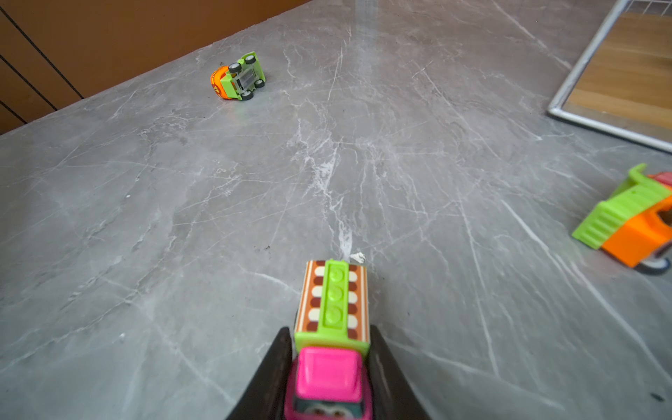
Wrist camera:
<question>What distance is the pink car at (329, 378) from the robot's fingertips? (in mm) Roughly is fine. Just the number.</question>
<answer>24</answer>
